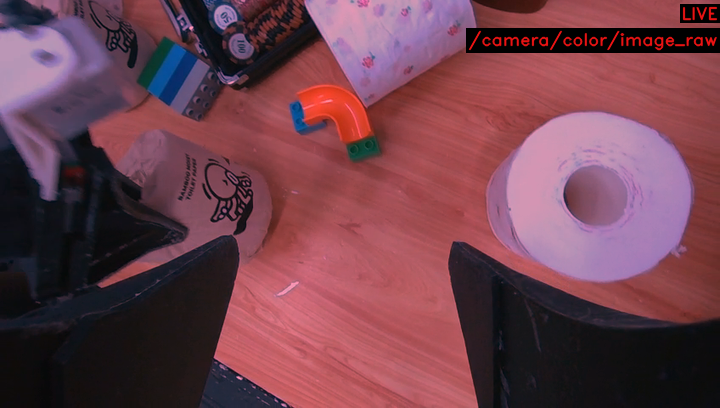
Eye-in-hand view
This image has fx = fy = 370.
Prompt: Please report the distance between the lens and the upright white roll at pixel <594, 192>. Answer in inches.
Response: 9.6 in

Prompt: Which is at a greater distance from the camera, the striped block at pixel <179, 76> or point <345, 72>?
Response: the striped block at pixel <179, 76>

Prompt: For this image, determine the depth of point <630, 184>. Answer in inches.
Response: 9.0 in

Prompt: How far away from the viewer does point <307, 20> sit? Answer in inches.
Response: 15.0 in

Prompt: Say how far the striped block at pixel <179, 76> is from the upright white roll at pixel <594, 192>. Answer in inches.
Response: 16.6 in

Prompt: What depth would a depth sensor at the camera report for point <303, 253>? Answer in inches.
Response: 15.6 in

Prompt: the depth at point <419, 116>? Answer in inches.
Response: 14.9 in

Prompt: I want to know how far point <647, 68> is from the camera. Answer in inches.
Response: 13.1 in

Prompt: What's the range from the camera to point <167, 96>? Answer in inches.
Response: 16.3 in

